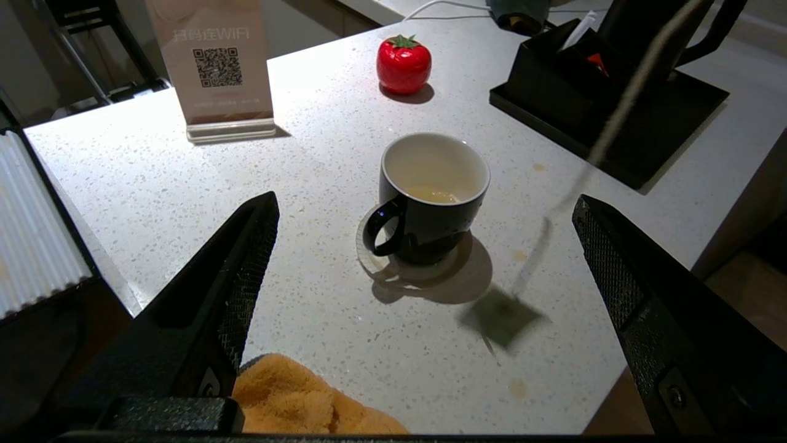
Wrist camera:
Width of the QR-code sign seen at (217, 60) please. About 4.4 cm across.
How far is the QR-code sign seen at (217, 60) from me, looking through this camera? The depth is 42.7 cm.
